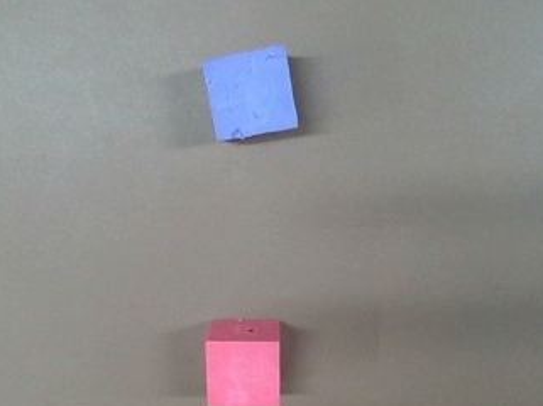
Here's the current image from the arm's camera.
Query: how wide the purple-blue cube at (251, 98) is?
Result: 59 mm
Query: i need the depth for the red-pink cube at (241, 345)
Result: 528 mm
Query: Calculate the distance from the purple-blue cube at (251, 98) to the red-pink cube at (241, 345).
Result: 190 mm
